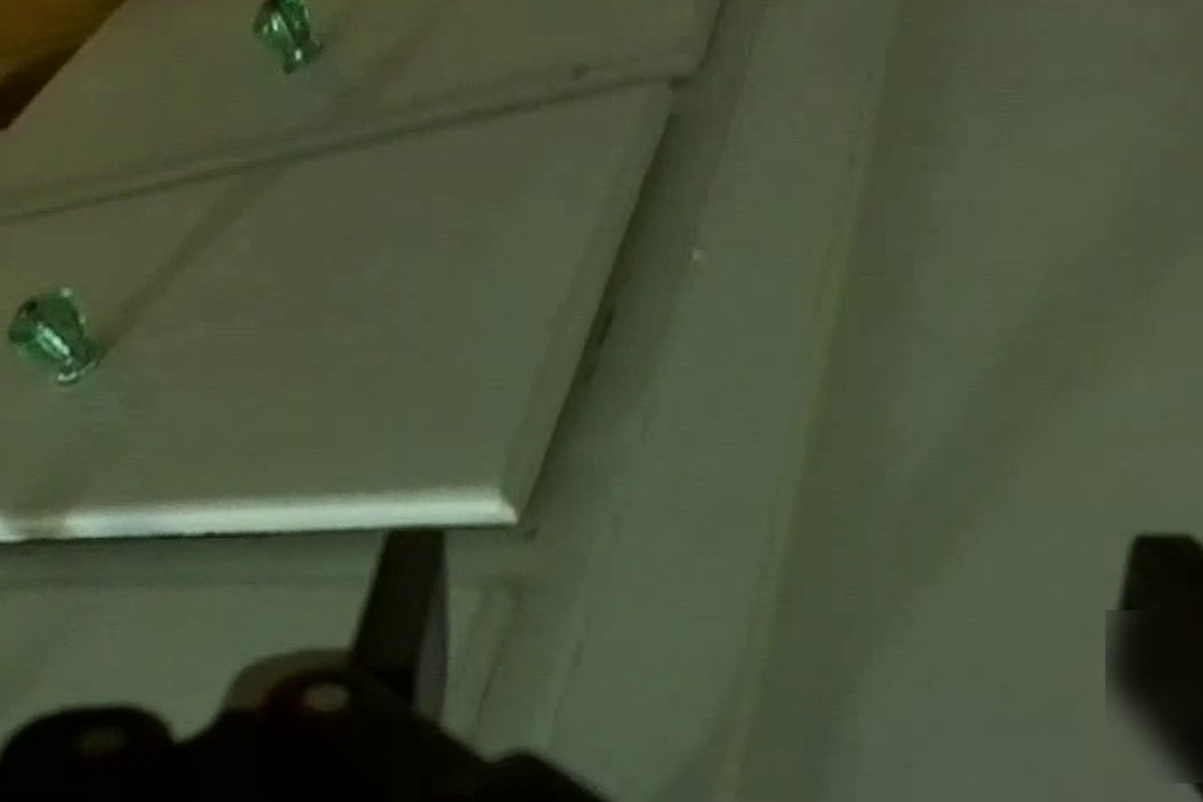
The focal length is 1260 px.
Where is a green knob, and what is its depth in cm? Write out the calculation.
Pixel: (53, 341)
Endpoints: (29, 298), (78, 379)
Size in the image = √((78 - 29)² + (379 - 298)²) = 95 px
Real size ≈ 3.5 cm
Distance from the camera = focal length × real size / size in the image = 1260 × 3.5 / 95 = 46.4 cm
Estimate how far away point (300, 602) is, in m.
0.361
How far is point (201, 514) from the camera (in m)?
0.395
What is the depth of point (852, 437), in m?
0.320
